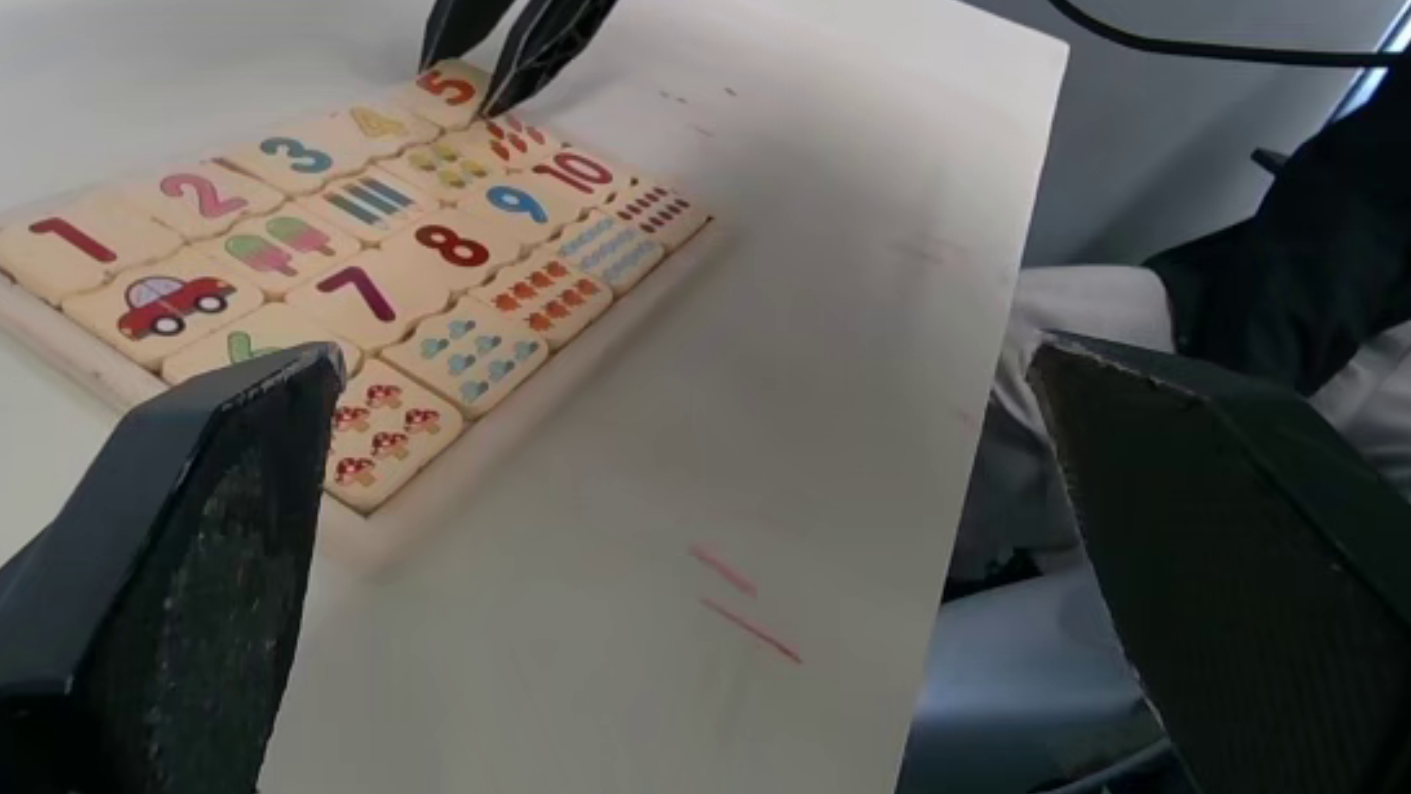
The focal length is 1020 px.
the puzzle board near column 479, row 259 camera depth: 10.8 inches
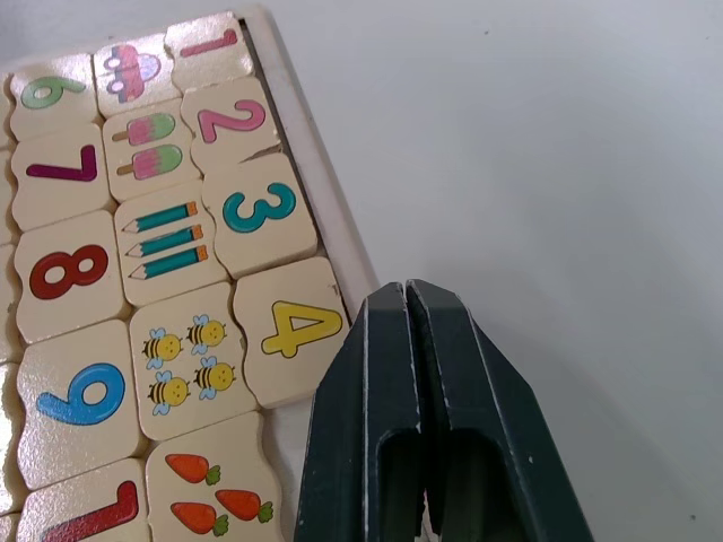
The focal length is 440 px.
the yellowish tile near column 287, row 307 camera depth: 4.5 inches
